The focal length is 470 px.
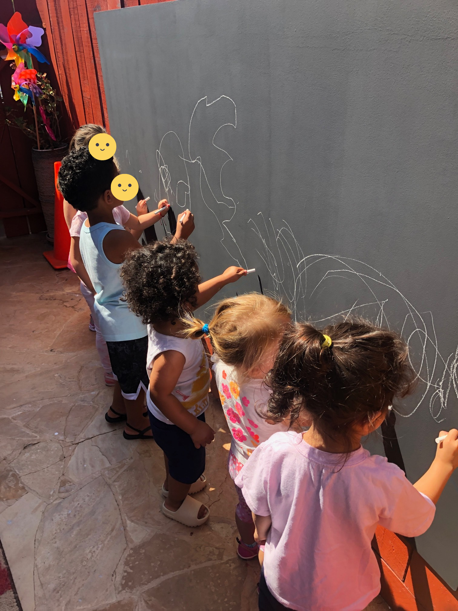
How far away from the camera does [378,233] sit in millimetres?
1443

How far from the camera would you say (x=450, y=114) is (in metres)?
1.13

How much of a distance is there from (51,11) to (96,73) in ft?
4.97

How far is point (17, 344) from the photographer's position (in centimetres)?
371

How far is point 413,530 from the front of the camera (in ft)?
3.74

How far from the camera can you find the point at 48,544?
2137 millimetres

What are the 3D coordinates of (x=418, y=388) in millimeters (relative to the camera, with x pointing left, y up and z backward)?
(-600, -262, -1500)

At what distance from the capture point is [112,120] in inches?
147

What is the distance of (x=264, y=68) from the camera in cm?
178

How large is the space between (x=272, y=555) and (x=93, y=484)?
1469 mm

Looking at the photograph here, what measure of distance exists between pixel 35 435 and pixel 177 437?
4.14 ft

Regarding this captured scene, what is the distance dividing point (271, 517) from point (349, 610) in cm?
32

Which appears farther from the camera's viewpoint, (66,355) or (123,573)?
(66,355)

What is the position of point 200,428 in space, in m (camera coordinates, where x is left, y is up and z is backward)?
(0.11, -0.47, -1.82)

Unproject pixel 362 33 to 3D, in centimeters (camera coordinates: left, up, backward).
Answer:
(-37, 75, -131)

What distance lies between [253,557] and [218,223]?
5.23ft

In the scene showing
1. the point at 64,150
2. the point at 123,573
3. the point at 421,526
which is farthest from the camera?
the point at 64,150

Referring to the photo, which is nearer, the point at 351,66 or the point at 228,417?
the point at 351,66

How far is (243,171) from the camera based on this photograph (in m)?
2.11

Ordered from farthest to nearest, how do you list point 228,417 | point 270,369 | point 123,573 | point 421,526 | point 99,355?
point 99,355 → point 123,573 → point 228,417 → point 270,369 → point 421,526

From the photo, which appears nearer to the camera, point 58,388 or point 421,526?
point 421,526

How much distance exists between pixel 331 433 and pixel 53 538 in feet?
5.48

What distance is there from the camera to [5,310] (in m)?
4.23
